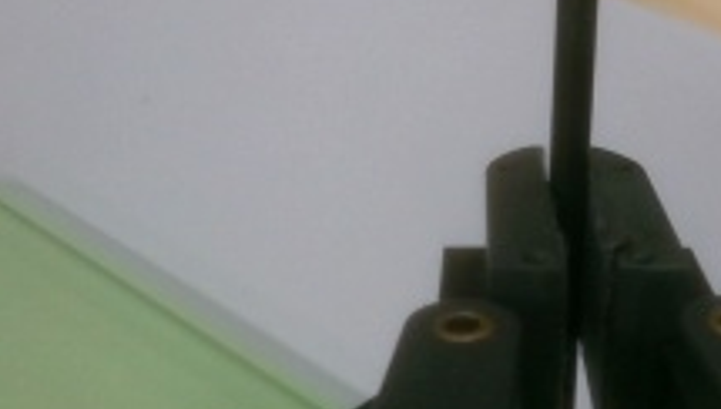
The range from the camera to pixel (588, 222) is 85mm.
The photo places pixel (383, 293) at a depth of 313mm.
The Euclidean distance from pixel (588, 222) to pixel (682, 152) measures 245mm.
